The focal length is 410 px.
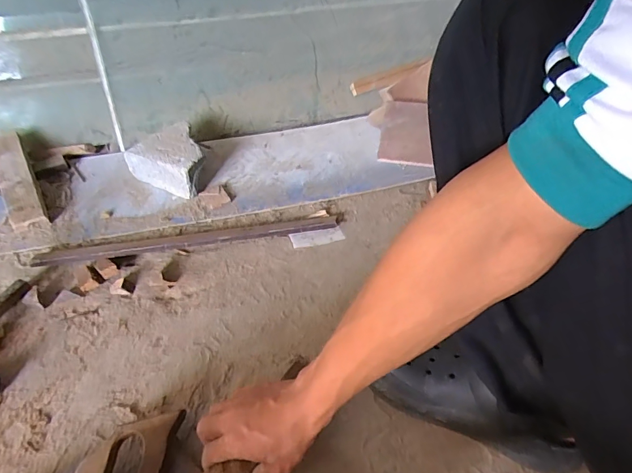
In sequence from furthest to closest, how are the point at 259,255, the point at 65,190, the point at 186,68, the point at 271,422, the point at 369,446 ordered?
the point at 186,68 > the point at 65,190 > the point at 259,255 > the point at 369,446 > the point at 271,422

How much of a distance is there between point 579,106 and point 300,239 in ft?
1.74

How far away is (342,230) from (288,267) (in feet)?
0.40

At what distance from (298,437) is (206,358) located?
223 millimetres

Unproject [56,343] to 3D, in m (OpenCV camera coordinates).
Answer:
(-0.362, 0.150, 0.569)

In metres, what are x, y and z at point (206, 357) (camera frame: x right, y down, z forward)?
(-0.150, 0.166, 0.559)

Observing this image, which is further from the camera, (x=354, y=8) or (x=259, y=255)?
(x=354, y=8)

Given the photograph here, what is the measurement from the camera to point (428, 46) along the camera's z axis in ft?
3.08

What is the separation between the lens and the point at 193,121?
2.743 ft

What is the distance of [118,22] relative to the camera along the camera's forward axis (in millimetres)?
783

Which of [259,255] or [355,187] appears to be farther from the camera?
[355,187]

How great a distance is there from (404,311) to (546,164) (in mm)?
129

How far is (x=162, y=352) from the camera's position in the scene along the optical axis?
562mm

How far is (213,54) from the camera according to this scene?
825mm

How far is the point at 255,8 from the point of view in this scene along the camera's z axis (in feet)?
2.70

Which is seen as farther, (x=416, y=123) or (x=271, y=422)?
(x=416, y=123)

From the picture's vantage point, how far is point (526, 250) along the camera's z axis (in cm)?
24.1

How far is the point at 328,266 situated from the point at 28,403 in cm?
44.5

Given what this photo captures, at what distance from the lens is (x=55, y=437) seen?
49.0 cm

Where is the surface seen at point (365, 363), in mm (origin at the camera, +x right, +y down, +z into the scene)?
(39, 101, 324)

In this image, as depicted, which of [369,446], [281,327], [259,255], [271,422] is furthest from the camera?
[259,255]

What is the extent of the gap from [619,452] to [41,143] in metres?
0.97

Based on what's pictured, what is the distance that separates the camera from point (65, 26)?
778mm
